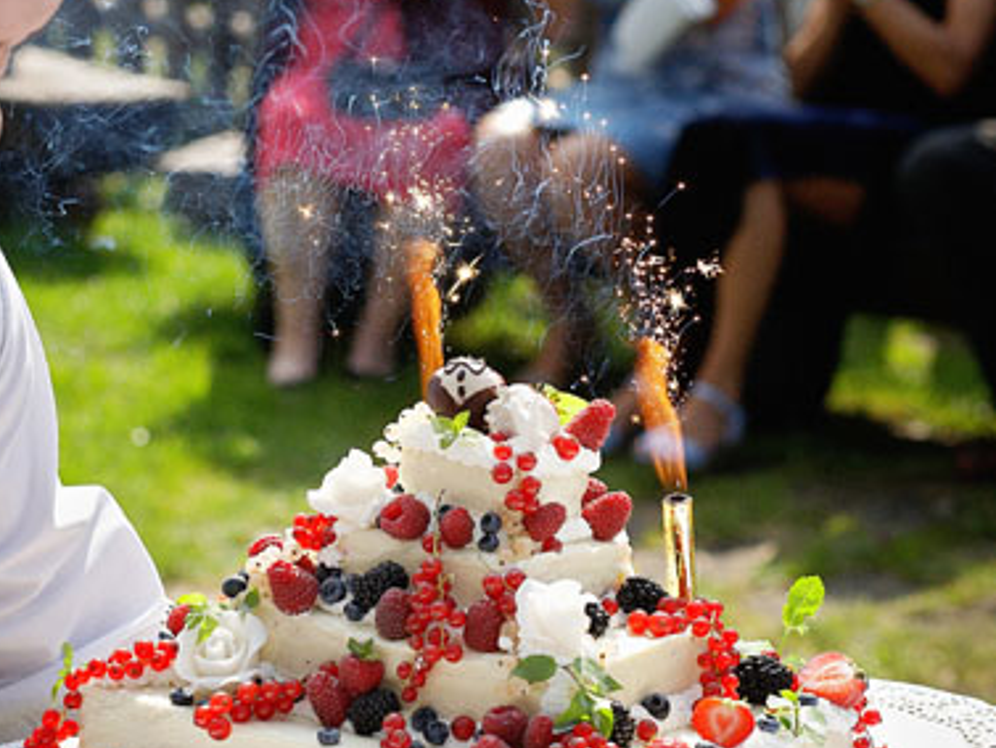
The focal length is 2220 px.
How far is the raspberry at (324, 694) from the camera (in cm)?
206.4
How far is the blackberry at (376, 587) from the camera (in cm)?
210.5
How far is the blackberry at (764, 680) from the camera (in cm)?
212.9
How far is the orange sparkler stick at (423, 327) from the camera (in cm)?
222.5
